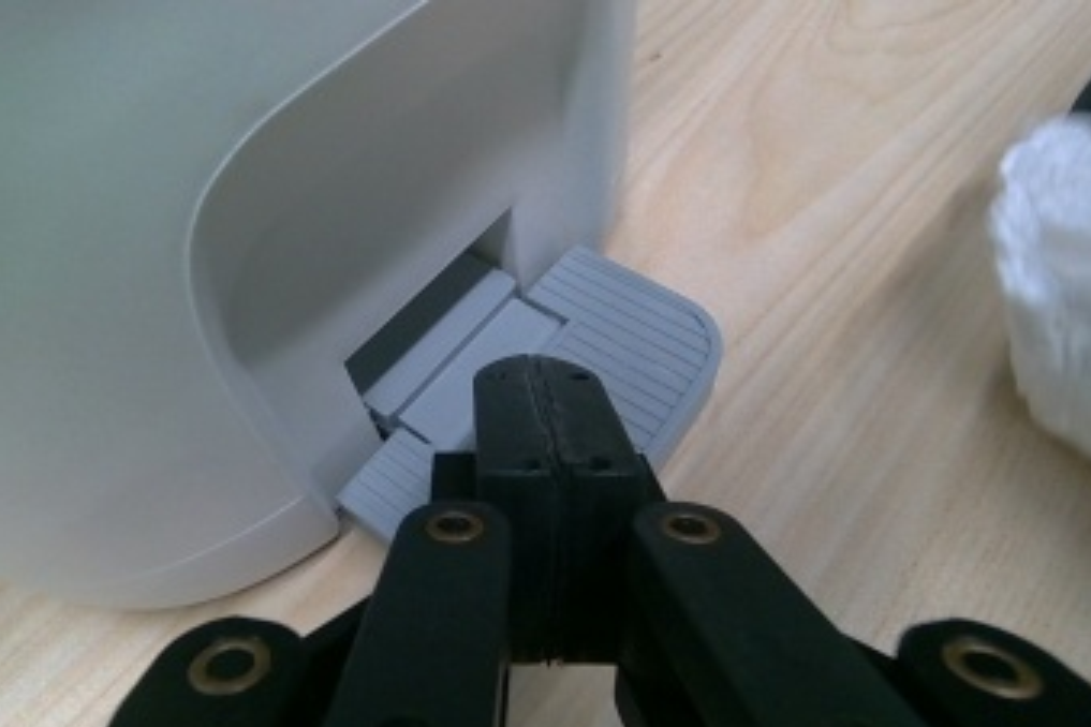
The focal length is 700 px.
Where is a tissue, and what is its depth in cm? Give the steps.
Location: (1073, 217)
Edge pixels: (1073, 117), (1073, 442)
Span in the image = 442 - 117 = 325 px
Real span ≈ 5.1 cm
Distance = focal length × real span / span in the image = 700 × 5.1 / 325 = 11.0 cm
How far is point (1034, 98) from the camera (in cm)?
16.2
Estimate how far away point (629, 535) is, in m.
0.073
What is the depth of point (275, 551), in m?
0.115
